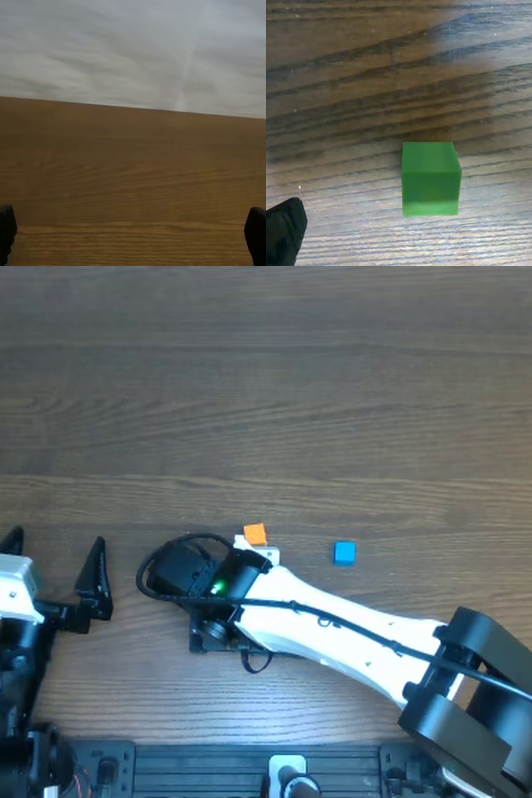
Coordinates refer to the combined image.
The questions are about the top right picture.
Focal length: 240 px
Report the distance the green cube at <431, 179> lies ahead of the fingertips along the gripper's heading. 1 centimeter.
